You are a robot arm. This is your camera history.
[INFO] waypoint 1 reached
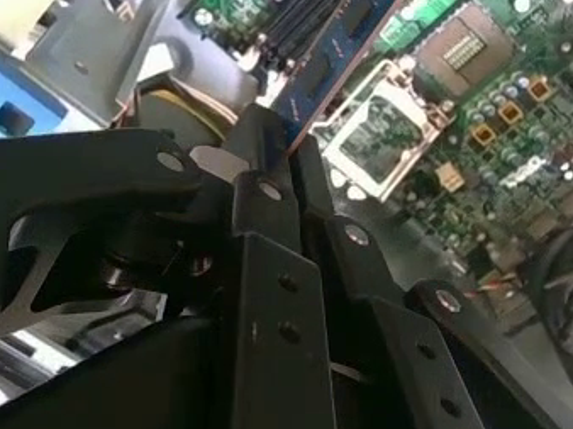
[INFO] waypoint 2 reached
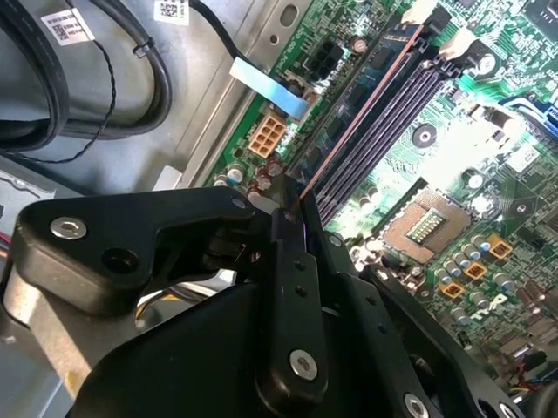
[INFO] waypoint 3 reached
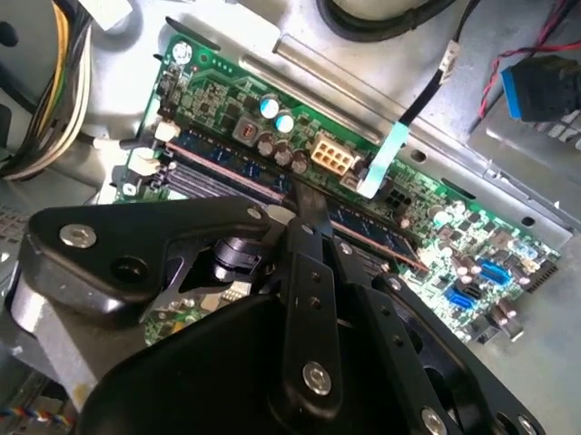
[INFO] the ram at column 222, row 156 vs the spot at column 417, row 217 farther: the spot at column 417, row 217
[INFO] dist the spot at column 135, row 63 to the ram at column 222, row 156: 6 centimetres
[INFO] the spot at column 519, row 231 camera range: 20 centimetres
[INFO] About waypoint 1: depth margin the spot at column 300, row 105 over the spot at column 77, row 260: 5 centimetres
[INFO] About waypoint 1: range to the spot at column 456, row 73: 36 centimetres
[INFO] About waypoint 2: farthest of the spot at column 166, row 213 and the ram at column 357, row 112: the ram at column 357, row 112
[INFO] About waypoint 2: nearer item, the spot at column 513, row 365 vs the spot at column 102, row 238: the spot at column 102, row 238
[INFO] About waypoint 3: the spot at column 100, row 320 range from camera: 7 centimetres
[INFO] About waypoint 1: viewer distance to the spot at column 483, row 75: 36 centimetres
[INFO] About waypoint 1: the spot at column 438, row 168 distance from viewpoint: 39 centimetres
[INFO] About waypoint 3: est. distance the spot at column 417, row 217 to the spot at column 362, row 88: 7 centimetres
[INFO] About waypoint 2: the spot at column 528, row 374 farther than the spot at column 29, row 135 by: 7 centimetres
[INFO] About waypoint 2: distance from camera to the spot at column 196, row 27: 16 centimetres
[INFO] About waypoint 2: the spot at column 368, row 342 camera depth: 8 centimetres
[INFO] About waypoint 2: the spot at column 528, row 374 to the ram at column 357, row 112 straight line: 21 centimetres
